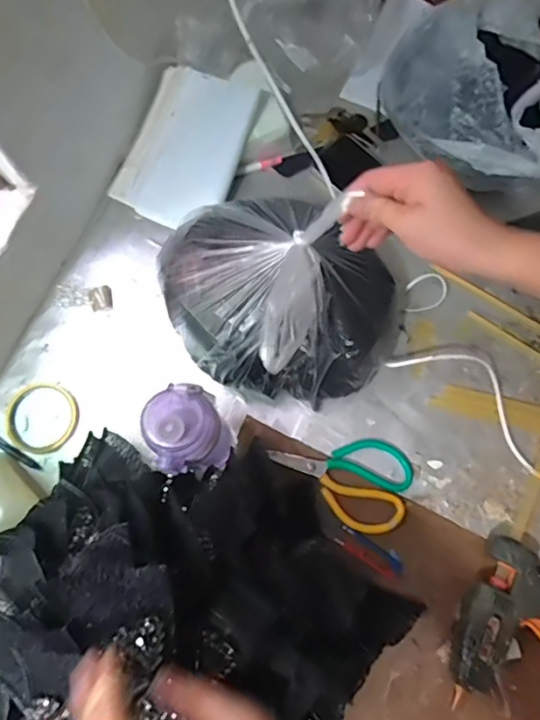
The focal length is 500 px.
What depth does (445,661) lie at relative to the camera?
55.5cm

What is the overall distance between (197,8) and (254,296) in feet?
1.275

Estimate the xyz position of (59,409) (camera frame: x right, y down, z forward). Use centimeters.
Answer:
(-27.1, 6.4, 64.7)

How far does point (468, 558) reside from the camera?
1.937 feet

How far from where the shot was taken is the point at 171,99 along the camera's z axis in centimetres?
71.5

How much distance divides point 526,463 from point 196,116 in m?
0.632

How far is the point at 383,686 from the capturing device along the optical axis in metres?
0.562

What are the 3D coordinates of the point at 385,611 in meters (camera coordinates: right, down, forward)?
(0.126, 0.274, 0.553)

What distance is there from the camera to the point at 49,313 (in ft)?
2.248

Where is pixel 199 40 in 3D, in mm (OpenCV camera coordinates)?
(-93, -423, 665)

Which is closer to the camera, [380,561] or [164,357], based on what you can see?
[380,561]

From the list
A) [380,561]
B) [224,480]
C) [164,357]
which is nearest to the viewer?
[224,480]

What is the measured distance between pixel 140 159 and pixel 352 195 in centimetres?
42.9

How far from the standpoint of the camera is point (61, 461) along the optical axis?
63.1cm

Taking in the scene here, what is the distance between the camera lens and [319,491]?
24.03 inches

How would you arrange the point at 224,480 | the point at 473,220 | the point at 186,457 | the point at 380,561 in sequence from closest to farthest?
the point at 473,220 → the point at 186,457 → the point at 224,480 → the point at 380,561

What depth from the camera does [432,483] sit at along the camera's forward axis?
0.614 m

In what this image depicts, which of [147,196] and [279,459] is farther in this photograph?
[147,196]

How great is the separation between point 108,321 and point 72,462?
189mm

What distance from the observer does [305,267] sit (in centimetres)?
51.5

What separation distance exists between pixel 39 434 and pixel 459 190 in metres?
0.553

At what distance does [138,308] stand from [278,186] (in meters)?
0.275
